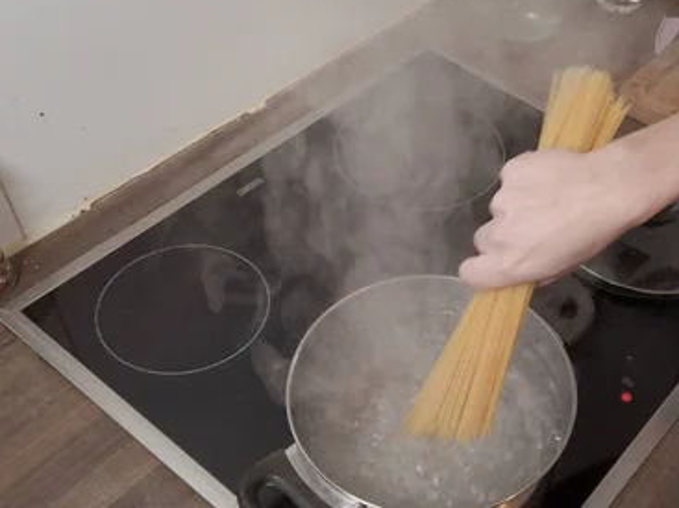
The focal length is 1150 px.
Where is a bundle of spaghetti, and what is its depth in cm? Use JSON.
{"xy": [504, 311], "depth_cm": 69.9}
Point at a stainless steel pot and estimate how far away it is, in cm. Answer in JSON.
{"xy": [387, 460], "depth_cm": 80.6}
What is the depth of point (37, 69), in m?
0.853
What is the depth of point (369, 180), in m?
1.010
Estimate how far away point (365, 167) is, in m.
1.021
